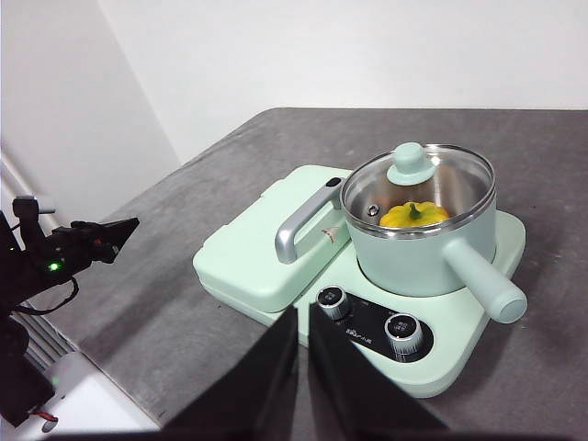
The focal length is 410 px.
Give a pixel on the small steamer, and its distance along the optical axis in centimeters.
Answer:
(424,258), 39.4 centimeters

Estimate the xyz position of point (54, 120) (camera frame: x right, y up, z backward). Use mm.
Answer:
(-835, 334, -1410)

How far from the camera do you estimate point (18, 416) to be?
518mm

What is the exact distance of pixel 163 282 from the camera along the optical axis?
67.7cm

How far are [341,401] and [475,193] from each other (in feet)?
1.280

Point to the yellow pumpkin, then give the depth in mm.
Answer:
(414, 215), 441 mm

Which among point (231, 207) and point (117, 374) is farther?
point (231, 207)

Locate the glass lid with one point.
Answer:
(418, 178)

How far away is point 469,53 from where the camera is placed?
2.570ft

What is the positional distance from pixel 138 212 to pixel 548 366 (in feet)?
2.632

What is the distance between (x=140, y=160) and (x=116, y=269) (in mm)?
1017

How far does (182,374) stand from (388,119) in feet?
2.197

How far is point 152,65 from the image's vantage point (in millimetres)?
1482

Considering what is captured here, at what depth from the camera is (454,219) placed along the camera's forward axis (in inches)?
14.83

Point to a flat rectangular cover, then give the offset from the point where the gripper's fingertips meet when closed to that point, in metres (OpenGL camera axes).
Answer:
(247, 249), offset (-0.069, -0.009, -0.402)

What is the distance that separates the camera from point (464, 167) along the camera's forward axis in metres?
0.440

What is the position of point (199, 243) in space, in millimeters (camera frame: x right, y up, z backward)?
(-181, -42, -739)

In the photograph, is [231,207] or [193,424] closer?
[193,424]

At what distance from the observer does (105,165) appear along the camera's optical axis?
1564 mm

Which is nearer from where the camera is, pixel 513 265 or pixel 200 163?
pixel 513 265

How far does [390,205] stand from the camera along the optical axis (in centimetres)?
44.8
